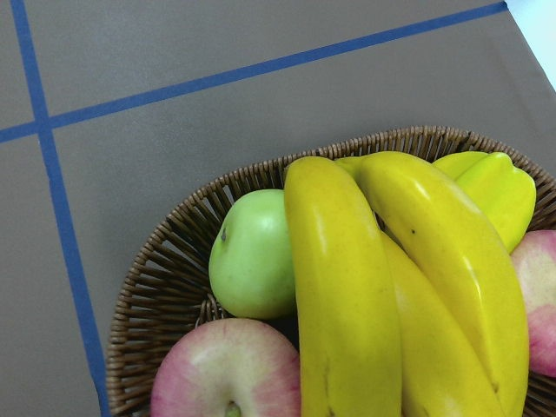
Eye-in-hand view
> What distance separates the spot at (273, 23) from the camera?
0.330 m
> What distance separates the spot at (29, 241) from the camera?
0.270 m
> What distance separates the spot at (204, 304) from the camera?
0.252 m
